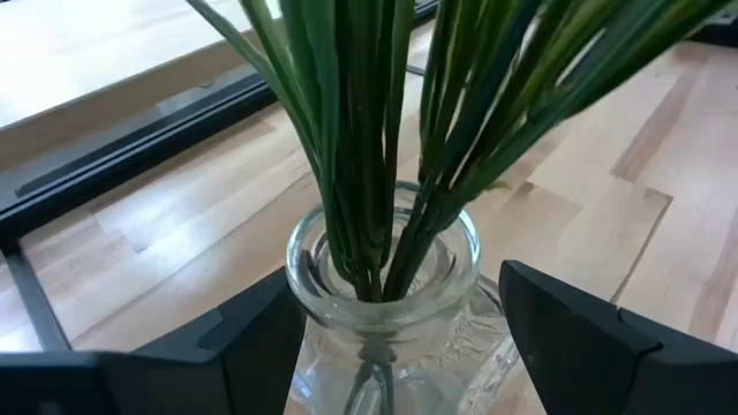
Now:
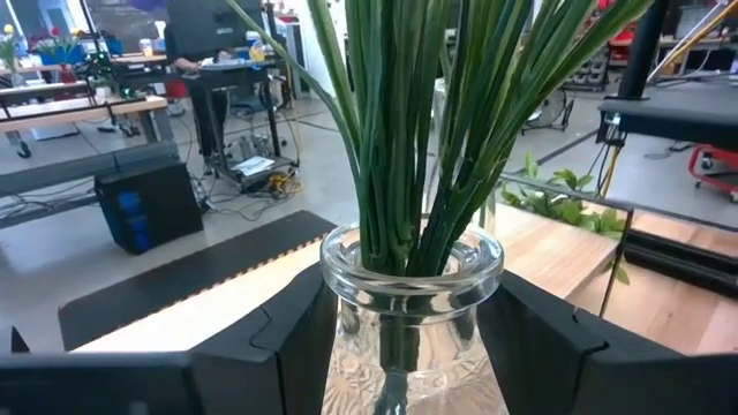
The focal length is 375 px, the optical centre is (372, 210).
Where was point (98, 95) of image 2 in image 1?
out of view
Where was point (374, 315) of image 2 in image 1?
moved
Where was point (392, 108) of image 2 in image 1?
moved
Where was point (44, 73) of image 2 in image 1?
out of view
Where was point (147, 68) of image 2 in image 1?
out of view
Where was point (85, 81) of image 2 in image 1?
out of view
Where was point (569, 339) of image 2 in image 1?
on the gripper
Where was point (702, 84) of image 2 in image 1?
out of view
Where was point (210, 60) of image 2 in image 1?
out of view
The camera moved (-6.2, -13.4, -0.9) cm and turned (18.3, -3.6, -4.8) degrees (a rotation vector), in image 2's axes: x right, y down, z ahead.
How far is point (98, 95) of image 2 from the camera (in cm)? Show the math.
Same point in image 1: out of view, so can't triangulate
Depth ≈ 237.2 cm
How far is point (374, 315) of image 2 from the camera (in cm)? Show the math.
Same point in image 1: it moved, so can't triangulate
Depth ≈ 8.3 cm
